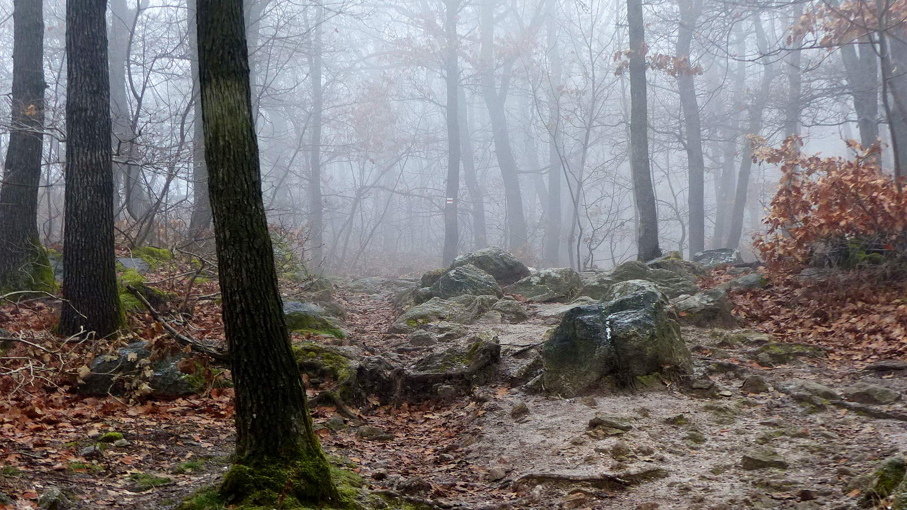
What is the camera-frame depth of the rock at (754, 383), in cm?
621.9
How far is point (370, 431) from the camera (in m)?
5.922
